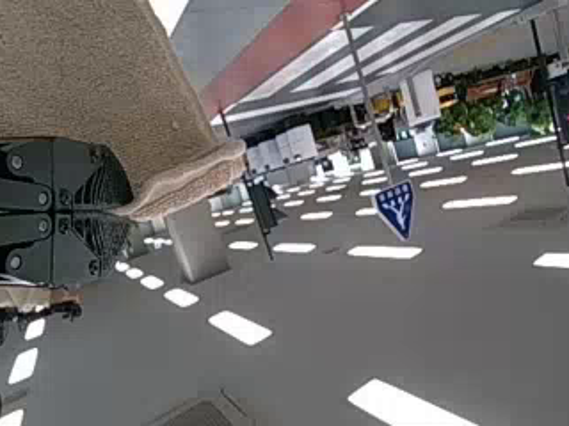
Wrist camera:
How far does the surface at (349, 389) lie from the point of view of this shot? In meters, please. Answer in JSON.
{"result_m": 2.80}
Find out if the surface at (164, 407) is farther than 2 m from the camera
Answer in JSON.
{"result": true}
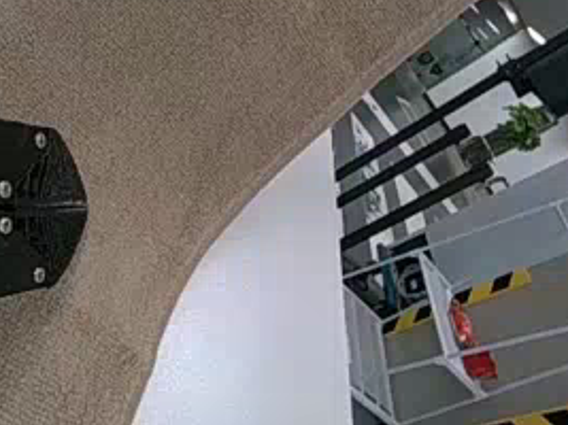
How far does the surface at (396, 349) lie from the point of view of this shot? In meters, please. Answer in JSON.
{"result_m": 2.30}
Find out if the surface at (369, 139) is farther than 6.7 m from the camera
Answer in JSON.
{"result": false}
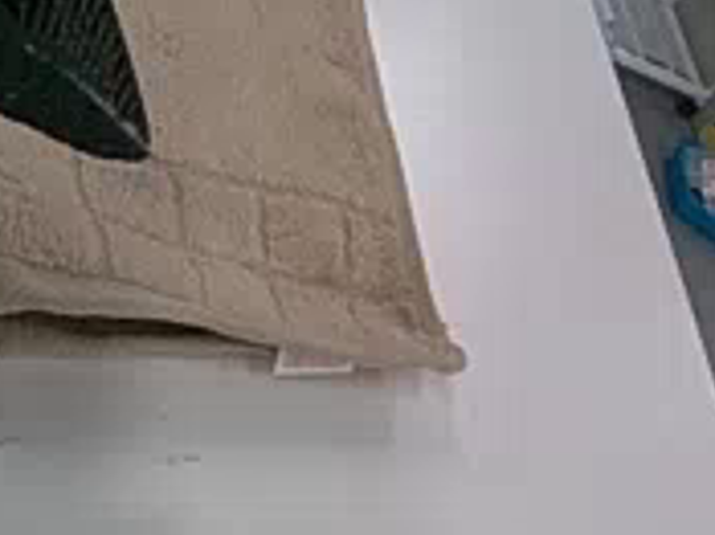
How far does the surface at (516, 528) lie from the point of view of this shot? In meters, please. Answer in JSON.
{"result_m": 0.31}
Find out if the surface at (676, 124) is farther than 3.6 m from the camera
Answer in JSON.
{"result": false}
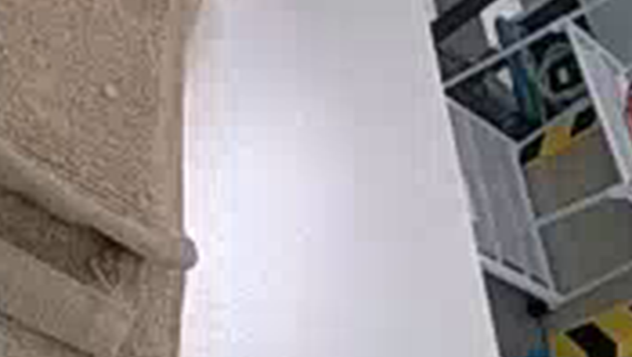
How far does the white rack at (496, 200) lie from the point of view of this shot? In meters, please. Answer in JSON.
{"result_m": 2.20}
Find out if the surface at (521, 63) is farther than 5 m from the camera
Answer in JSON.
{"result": false}
